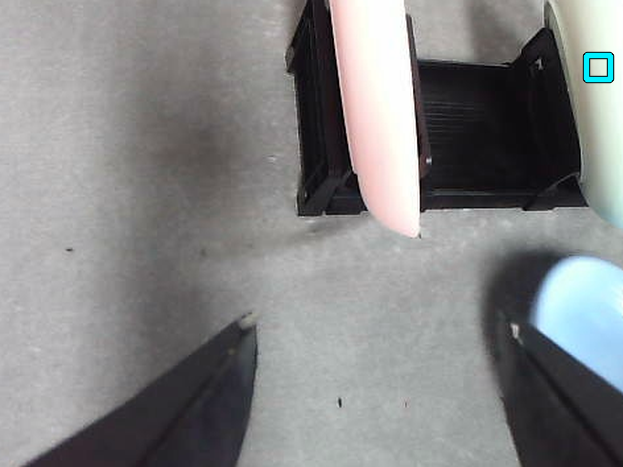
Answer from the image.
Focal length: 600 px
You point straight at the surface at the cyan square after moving 11.3 centimetres to the right and 2.0 centimetres up.
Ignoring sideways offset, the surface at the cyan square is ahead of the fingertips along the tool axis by 20.9 centimetres.
